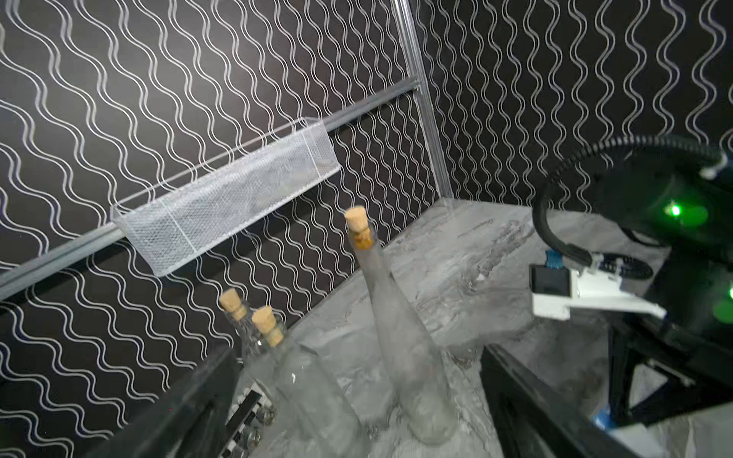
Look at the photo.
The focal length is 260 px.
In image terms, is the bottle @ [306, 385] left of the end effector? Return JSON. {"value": true}
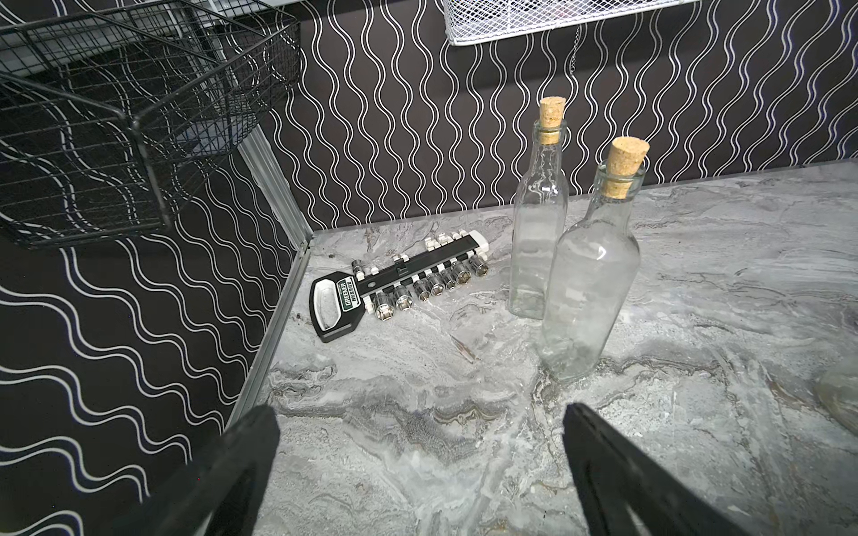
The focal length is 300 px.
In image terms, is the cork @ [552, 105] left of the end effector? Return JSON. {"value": false}
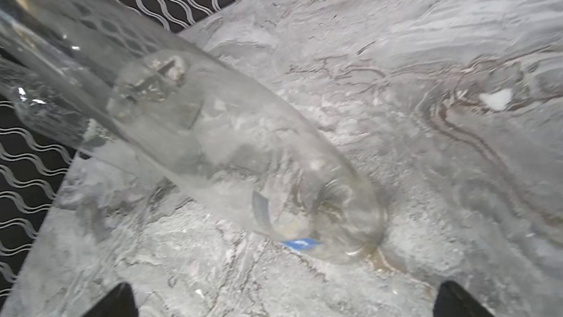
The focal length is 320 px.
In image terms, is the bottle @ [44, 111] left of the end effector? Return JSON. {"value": true}
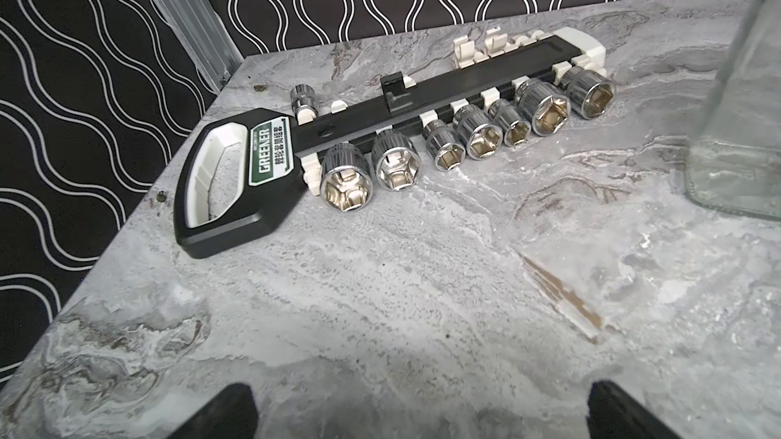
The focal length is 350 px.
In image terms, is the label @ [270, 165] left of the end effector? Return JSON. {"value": true}
